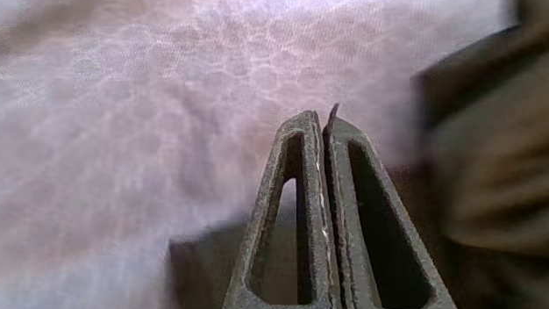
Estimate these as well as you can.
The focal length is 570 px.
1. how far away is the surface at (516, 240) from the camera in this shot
~0.140 m
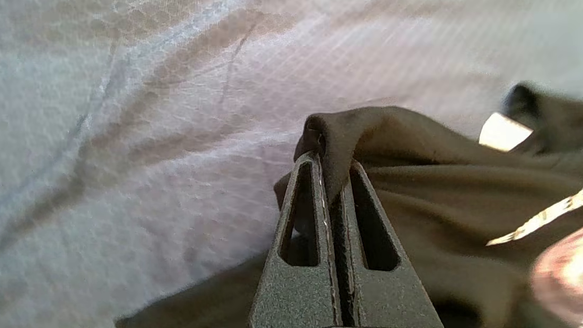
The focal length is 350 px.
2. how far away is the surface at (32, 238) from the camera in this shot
~0.135 m
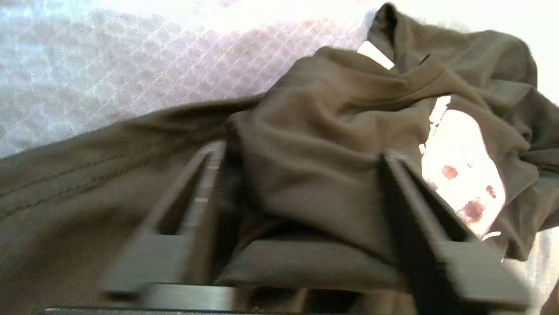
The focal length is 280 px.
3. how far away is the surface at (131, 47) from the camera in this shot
~0.124 m
